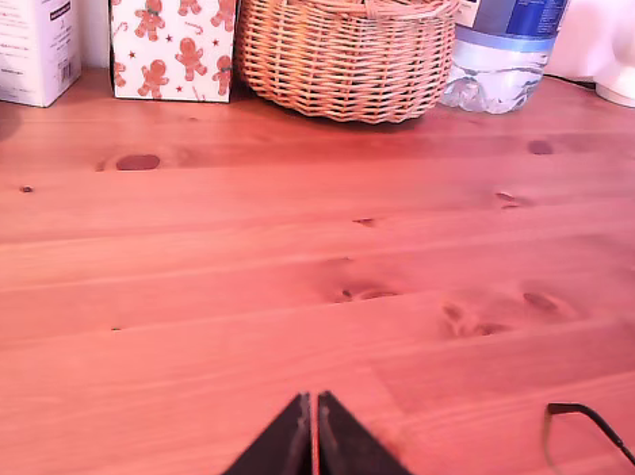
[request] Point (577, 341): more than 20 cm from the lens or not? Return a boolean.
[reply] true
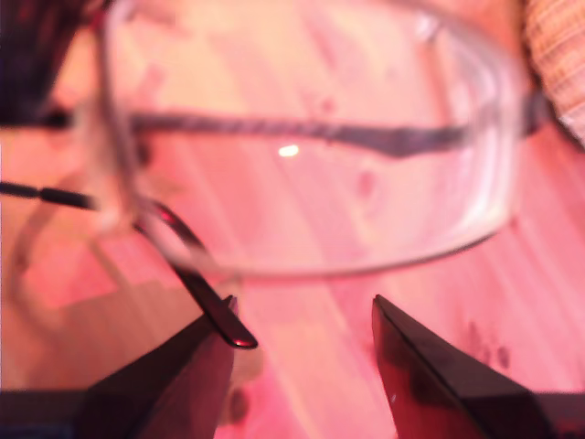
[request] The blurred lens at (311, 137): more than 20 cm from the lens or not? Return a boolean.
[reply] true
